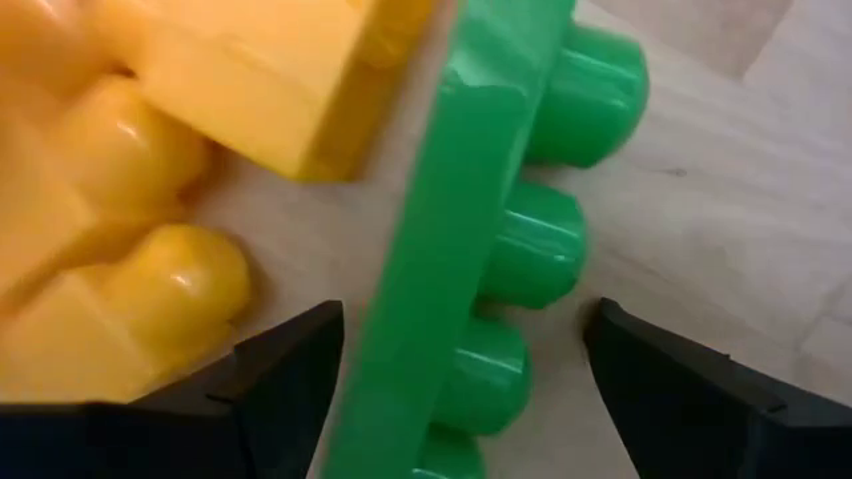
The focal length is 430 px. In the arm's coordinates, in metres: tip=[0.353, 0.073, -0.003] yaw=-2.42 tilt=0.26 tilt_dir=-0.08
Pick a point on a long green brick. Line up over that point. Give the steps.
Long green brick: at (486, 266)
Spot straight below the gripper: (469, 315)
Error right in the image: about 0.005 m
Error up in the image: about 0.017 m
Image right, in the arm's axes = (cos(yaw), sin(yaw)) = (cos(-2.42), sin(-2.42)) = (-0.751, -0.661)
Image up, in the arm's axes = (-sin(yaw), cos(yaw)) = (0.661, -0.751)
Move = error right * image right + error up * image up = 0.005 * (-0.751, -0.661) + 0.017 * (0.661, -0.751) = (0.007, -0.016) m
New position = tip + move = (0.353, 0.073) + (0.007, -0.016) = (0.360, 0.057) m
Length of the move = sqrt(0.007^2 + (-0.016)^2) = 0.017 m
Already lined up (within 0.02 m)? 0.017 < 0.02, so yes
